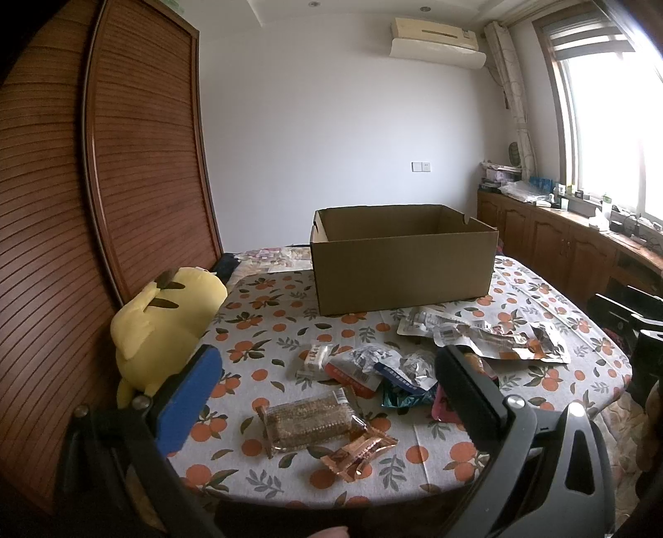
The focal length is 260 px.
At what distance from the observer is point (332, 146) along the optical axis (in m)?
1.93

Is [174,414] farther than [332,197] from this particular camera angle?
No

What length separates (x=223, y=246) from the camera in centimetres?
229.2

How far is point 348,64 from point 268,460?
2.41m

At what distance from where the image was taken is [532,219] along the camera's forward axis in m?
1.33

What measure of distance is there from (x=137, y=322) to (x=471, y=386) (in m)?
0.63

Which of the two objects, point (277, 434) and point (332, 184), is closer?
point (277, 434)

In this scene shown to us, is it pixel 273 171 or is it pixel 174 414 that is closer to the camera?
pixel 174 414

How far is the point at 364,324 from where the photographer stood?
37.6cm

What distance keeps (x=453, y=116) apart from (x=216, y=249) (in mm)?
2203

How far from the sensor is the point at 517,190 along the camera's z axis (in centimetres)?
147.2

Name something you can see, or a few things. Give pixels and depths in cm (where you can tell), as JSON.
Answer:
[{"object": "yellow plush toy", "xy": [164, 319], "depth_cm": 51.9}, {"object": "clear-wrapped bar packet", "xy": [309, 420]}, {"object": "small copper wrapper", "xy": [359, 453], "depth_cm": 17.4}, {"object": "table", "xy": [265, 315], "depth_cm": 41.9}, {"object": "open cardboard box", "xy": [404, 269], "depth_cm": 36.9}]

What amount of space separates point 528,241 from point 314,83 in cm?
208.2

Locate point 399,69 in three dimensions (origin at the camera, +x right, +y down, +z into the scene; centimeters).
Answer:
(60.4, -176.6, 159.8)

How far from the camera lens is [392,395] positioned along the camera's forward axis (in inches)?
9.38

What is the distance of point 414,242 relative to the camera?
34.9 centimetres

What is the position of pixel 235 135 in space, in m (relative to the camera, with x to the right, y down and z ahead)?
(-0.812, -1.206, 1.860)

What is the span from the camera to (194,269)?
25.79 inches
